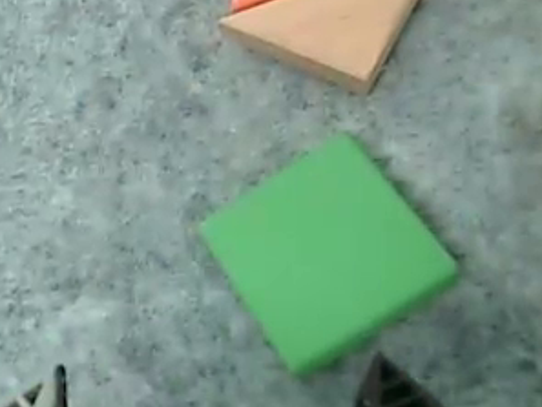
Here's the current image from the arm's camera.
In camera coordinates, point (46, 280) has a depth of 16.2 cm.
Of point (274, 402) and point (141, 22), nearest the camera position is point (274, 402).
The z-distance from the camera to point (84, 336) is 15.8 cm.
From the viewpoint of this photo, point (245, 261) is 15.4 cm away.
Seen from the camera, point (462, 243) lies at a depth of 15.9 cm.
